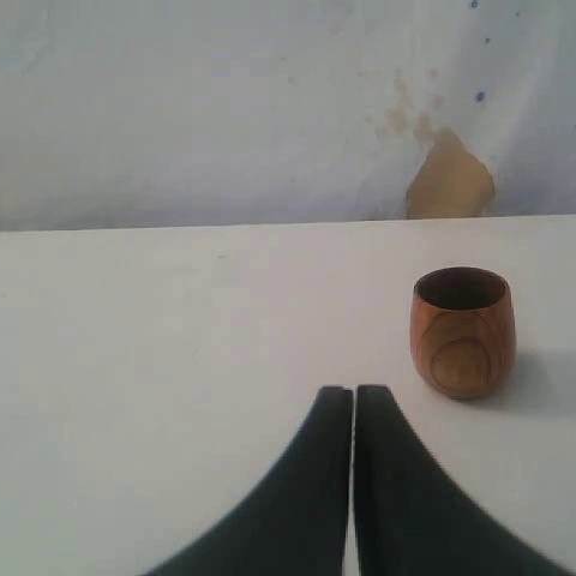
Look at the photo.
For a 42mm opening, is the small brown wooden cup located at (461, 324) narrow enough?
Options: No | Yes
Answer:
No
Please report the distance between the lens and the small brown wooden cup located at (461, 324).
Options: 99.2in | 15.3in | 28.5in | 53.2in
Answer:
15.3in
